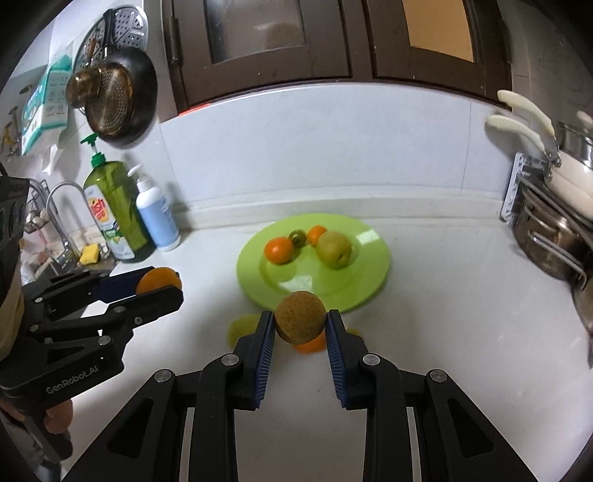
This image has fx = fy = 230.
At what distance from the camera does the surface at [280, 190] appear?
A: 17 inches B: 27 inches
A
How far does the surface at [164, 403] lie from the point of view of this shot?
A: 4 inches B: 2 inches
B
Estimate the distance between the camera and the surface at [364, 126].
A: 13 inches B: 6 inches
A
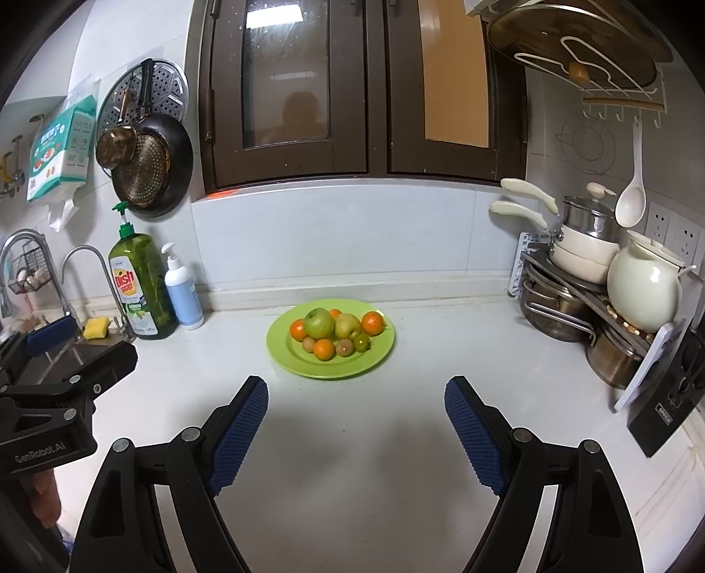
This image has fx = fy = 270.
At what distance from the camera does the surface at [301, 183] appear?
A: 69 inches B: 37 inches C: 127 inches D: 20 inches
D
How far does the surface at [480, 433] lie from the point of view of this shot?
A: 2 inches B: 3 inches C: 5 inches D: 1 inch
B
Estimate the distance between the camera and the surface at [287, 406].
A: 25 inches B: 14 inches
B
